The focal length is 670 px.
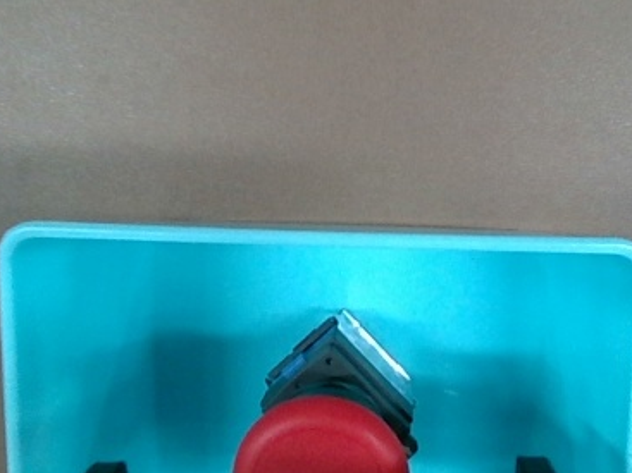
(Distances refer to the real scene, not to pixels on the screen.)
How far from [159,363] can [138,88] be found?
89 mm

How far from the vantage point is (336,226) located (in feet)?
0.700

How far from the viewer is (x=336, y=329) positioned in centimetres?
20.1

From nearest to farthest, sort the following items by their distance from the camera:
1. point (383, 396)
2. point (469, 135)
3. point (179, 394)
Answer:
point (383, 396), point (469, 135), point (179, 394)

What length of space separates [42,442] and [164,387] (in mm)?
64

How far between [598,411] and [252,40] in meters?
0.146

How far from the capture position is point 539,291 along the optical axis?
0.679ft

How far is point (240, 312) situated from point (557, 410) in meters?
0.104

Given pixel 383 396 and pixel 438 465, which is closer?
pixel 383 396

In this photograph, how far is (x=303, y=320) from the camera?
22.0 centimetres

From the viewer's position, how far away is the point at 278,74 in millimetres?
210

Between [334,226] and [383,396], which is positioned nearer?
[383,396]

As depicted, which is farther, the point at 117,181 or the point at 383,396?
the point at 117,181

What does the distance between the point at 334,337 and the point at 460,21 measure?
10.3cm

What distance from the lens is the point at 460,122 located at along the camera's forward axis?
20.5 centimetres

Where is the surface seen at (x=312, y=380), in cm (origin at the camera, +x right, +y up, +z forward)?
(-0.1, -3.6, 16.8)

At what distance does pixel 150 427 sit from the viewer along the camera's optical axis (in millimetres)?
224

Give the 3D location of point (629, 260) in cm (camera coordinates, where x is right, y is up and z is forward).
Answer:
(6.8, -0.5, 14.0)

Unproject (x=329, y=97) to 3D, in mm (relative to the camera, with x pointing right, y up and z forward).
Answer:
(5, 44, 209)

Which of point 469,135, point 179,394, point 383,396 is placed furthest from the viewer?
point 179,394

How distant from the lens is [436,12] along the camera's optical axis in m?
0.202

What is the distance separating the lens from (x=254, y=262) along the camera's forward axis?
8.60 inches
